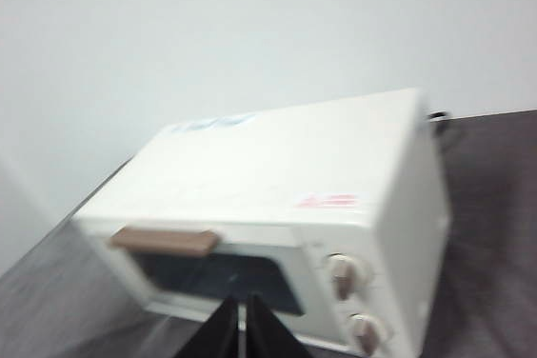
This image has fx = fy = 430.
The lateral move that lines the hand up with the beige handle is 9.9 cm left.
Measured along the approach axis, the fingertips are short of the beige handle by 28.6 cm.
